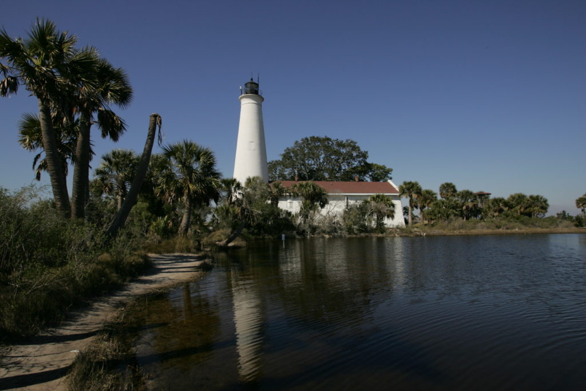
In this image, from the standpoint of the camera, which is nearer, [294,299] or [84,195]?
[294,299]

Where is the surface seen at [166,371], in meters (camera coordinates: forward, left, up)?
(5.91, 2.17, -3.03)

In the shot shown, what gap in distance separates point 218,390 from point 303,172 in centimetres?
6429

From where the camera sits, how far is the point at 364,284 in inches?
524

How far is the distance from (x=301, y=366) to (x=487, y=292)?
9.03m

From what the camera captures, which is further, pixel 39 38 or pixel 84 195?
pixel 84 195

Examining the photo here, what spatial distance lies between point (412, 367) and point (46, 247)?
31.5ft

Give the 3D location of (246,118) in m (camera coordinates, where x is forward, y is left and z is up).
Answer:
(43.84, 5.89, 9.80)

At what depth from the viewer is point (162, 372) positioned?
19.3ft

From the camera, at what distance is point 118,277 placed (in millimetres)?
12055

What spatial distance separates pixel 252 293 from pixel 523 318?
803cm

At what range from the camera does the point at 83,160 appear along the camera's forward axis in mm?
14469

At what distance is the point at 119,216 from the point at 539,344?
15.5 metres

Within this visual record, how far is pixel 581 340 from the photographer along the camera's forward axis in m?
7.50

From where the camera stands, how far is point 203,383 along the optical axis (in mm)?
5484

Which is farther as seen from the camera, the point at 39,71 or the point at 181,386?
the point at 39,71

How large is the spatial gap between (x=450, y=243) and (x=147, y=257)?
1102 inches

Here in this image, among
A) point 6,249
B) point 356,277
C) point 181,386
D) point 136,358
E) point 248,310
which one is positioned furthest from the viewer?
point 356,277

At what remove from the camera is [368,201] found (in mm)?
49938

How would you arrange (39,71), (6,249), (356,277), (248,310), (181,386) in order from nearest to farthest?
1. (181,386)
2. (6,249)
3. (248,310)
4. (39,71)
5. (356,277)

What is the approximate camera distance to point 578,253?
23.9 m

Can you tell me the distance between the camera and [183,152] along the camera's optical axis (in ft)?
78.2

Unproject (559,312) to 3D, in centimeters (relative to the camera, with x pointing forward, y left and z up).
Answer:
(962, -747, -327)
